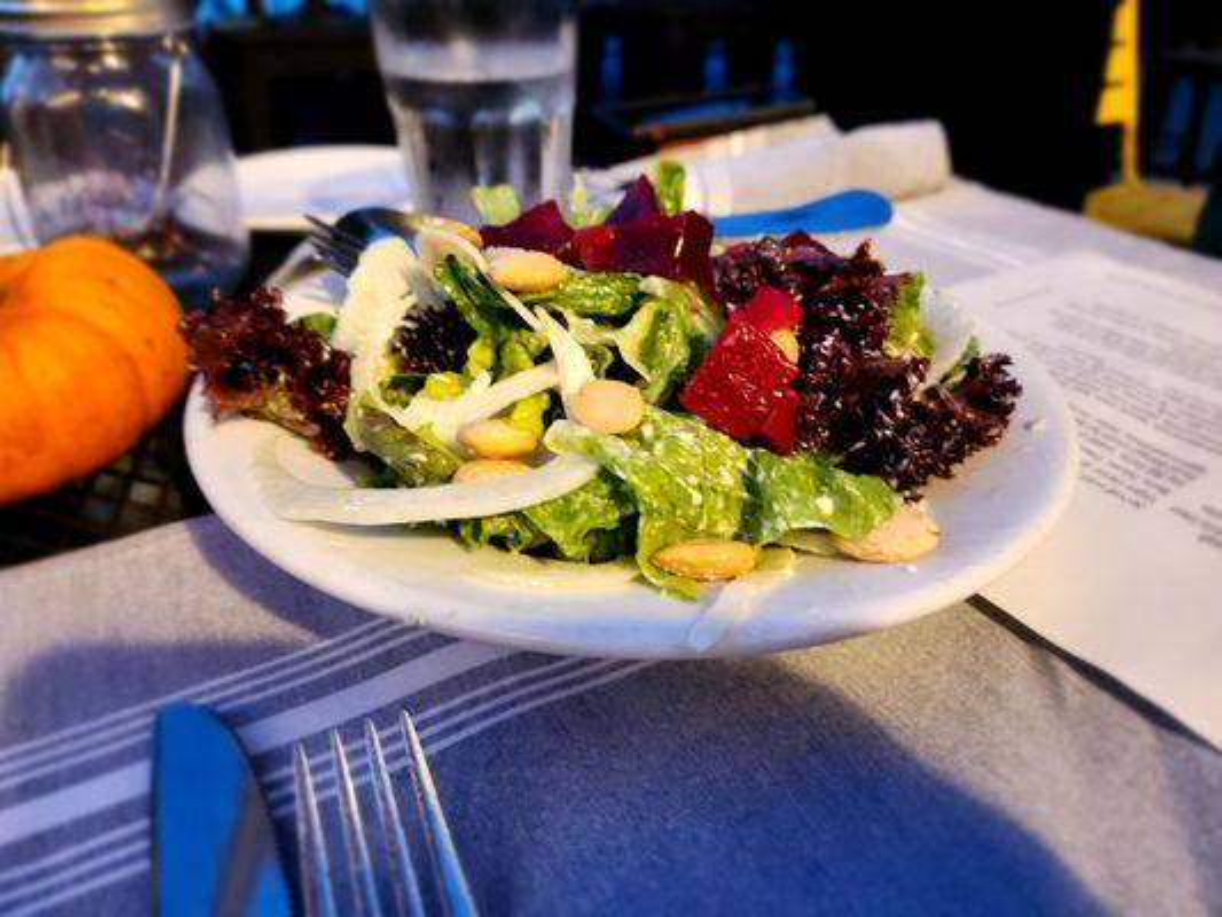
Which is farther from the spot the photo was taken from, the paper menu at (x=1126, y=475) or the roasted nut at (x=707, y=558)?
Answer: The paper menu.
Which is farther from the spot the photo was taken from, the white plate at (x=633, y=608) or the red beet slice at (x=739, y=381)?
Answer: The red beet slice.
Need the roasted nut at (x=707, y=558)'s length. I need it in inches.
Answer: 0.9 inches.
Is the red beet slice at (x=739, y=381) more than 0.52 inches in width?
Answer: Yes.
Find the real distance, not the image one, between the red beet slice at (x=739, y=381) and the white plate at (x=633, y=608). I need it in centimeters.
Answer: 7.0 centimeters.
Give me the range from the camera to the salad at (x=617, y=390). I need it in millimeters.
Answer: 306 millimeters.
